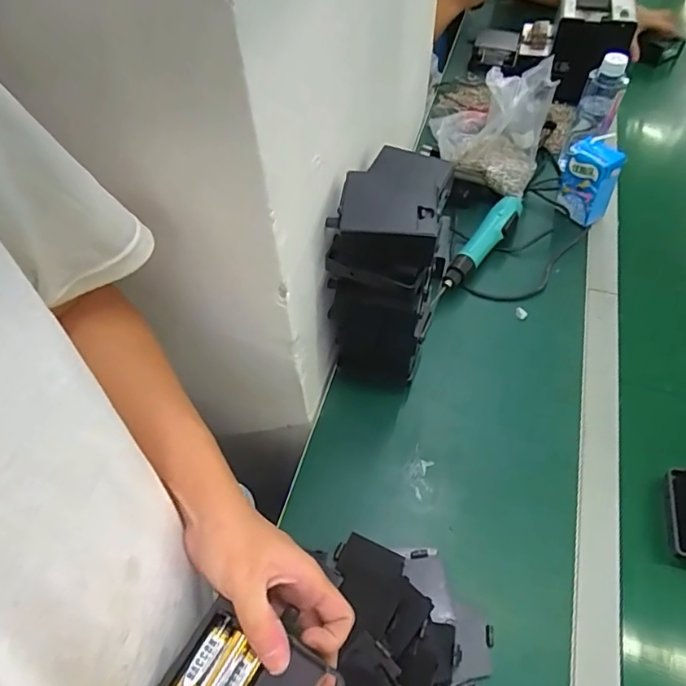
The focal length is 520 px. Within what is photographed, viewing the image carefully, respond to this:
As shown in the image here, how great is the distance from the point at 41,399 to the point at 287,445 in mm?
420

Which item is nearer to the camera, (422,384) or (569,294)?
(422,384)

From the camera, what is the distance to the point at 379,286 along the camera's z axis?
1.601ft

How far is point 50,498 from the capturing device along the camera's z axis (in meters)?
0.268

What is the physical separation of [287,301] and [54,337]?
0.204 m

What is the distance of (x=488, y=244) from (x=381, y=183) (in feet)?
1.055

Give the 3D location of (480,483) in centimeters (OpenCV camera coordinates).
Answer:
(15.2, 15.5, 57.2)

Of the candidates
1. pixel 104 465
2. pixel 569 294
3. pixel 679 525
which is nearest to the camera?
pixel 104 465

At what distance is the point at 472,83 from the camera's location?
1049 millimetres

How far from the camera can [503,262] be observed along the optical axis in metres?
0.757

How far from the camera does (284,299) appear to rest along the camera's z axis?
0.440 meters

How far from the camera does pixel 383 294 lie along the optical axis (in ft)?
1.632

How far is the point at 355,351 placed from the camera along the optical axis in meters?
0.609

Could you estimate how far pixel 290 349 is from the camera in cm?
50.1

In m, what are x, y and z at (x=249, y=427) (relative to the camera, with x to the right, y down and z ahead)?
(-0.116, 0.105, 0.646)

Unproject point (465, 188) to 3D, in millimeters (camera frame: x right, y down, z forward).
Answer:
(190, -240, 803)

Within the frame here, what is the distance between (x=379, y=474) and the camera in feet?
1.885

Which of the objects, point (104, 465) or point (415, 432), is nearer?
point (104, 465)

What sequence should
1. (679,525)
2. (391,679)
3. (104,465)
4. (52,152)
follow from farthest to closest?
1. (679,525)
2. (391,679)
3. (104,465)
4. (52,152)

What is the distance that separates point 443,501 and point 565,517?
0.125m

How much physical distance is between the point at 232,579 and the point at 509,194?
2.250ft

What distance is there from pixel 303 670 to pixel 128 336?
261 millimetres

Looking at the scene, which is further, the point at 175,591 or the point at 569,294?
the point at 569,294
